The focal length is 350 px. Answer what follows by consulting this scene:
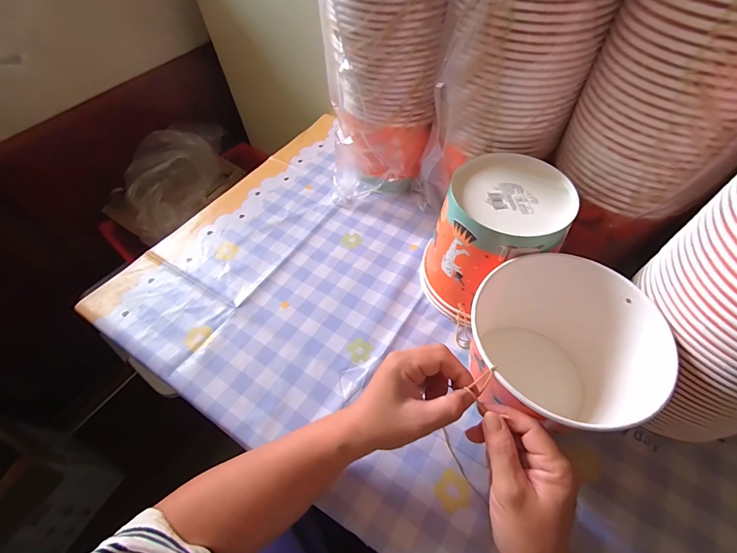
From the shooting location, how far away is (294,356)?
43.5cm

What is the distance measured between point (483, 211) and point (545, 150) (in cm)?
15.7

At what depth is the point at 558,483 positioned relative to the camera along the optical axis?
246 millimetres

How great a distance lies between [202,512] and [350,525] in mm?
135

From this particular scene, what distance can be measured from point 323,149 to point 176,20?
895mm

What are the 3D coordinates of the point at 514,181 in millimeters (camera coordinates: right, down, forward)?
(165, -106, 388)

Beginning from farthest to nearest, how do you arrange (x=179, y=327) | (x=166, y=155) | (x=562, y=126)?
(x=166, y=155), (x=179, y=327), (x=562, y=126)

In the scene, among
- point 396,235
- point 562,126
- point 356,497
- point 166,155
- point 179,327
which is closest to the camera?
point 356,497

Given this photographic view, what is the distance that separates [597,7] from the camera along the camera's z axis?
30.3 centimetres

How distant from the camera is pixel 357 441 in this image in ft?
0.949

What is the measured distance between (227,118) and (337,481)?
1.037 meters

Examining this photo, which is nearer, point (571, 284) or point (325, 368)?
point (571, 284)

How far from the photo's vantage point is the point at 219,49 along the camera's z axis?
3.150ft

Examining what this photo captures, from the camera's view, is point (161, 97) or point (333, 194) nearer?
point (333, 194)

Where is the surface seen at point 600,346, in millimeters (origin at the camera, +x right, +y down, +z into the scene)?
(247, 74, 361)

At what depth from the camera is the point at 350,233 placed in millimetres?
559

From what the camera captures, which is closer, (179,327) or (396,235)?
(179,327)

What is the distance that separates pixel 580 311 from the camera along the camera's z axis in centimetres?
36.1

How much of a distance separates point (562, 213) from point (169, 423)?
5.340 feet

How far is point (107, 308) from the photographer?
1.565 feet

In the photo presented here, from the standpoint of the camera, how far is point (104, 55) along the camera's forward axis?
38.63 inches

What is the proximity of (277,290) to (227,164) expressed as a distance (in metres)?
0.613

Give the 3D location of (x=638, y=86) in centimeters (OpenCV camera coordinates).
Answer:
(23.2, -16.2, 29.4)
